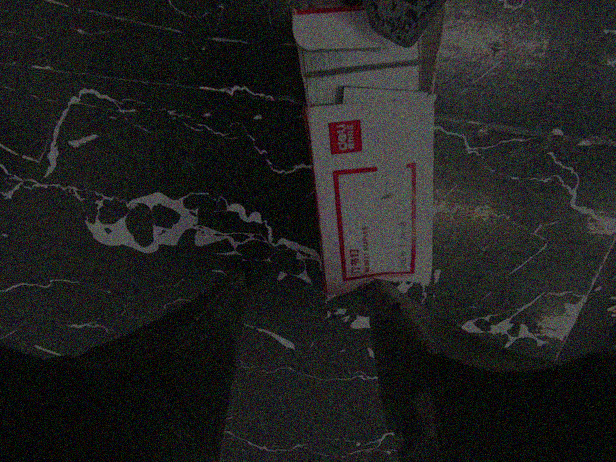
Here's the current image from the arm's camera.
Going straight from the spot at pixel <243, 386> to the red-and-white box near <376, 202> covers 111 mm.
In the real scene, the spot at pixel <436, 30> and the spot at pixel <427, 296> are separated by 98 mm, point to point.
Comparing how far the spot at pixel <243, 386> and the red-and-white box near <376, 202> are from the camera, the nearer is the red-and-white box near <376, 202>.
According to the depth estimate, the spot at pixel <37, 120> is 128 mm from the camera.
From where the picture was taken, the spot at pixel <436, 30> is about 110 mm away.
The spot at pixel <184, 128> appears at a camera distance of 129 mm.
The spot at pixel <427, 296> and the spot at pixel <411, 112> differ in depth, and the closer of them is the spot at pixel <411, 112>.
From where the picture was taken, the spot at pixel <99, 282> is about 155 mm away.
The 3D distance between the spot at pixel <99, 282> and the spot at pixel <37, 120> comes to 65 mm.
